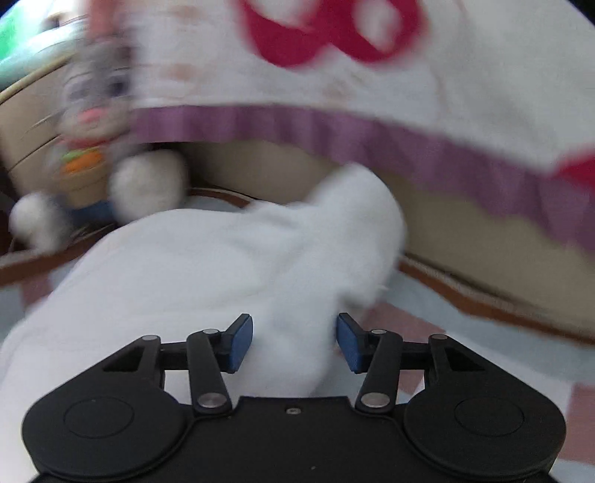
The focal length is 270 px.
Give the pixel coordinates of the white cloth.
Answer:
(223, 260)

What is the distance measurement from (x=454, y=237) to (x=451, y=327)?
0.281 ft

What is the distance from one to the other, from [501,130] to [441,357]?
0.169 m

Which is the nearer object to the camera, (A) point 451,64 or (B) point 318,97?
(A) point 451,64

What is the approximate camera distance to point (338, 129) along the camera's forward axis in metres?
0.245

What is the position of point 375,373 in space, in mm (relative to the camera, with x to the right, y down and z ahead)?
(22, 32, 69)

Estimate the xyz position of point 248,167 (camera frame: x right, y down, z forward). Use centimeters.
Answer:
(-6.9, -13.2, 39.8)

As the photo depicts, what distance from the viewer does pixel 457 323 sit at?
19.9cm

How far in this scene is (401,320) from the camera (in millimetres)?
214

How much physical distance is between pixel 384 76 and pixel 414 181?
0.097 metres

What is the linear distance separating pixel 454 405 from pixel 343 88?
0.247 m

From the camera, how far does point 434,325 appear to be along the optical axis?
20.4 centimetres

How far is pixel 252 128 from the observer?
1.002ft

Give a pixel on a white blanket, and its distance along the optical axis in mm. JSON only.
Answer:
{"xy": [298, 74], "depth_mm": 238}

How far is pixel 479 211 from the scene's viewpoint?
0.194 meters

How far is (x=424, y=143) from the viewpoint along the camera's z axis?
0.626ft

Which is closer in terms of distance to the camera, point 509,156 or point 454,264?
point 509,156

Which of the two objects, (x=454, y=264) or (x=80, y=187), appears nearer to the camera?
(x=454, y=264)

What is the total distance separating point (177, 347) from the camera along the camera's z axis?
8.7 cm
